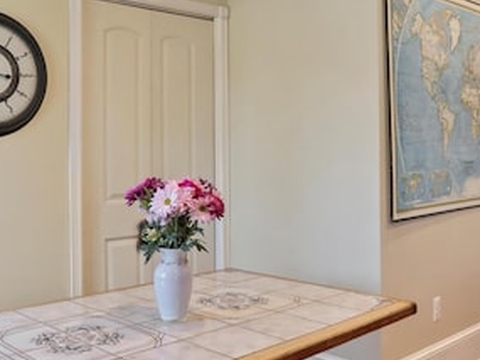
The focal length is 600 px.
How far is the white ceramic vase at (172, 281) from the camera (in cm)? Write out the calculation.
Opposite edges: (172, 249), (172, 321)
Actual span ≈ 21.9 cm
Apparent span = 321 − 249 = 72 px
Distance from the camera = focal length × actual span ÷ apparent span = 600 × 21.9 ÷ 72 = 182.5 cm
